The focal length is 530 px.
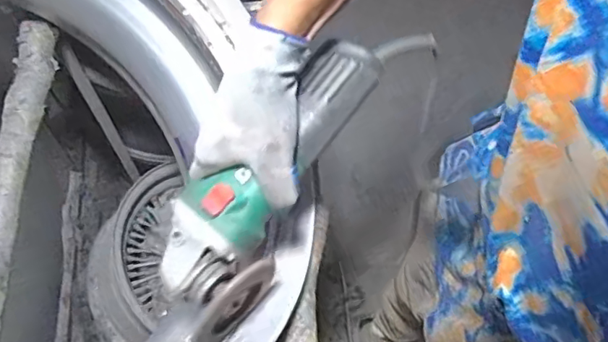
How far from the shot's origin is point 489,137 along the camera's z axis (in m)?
0.521

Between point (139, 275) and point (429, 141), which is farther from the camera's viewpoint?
point (429, 141)

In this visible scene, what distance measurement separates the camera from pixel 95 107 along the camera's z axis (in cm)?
88.9

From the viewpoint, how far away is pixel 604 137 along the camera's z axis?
22.8 centimetres

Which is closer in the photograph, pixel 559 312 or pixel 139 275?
pixel 559 312

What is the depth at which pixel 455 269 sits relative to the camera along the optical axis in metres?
0.531

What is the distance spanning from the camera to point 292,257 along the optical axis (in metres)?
0.531

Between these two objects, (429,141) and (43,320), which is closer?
(43,320)

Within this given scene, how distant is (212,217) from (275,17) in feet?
0.534

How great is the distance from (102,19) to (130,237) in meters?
0.459

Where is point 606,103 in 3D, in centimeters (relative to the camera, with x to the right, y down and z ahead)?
(12.4, -2.7, 22.4)

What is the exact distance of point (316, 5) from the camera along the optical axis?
1.279 feet

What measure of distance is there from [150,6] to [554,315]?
52.2cm

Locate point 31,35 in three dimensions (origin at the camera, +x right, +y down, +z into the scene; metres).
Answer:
(-0.353, -0.176, 0.677)

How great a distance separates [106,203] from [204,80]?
89.4 centimetres

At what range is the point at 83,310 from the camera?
1.270 metres

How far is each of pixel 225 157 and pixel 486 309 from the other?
250mm

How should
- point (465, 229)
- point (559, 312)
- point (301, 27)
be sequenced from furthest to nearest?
point (465, 229)
point (301, 27)
point (559, 312)

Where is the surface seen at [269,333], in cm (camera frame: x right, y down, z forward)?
(-3.0, 14.1, 45.9)

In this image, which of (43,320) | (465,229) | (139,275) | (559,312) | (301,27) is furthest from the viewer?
(43,320)

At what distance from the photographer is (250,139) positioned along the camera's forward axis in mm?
412

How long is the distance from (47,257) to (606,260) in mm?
1297

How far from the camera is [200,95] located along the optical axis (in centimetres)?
64.4
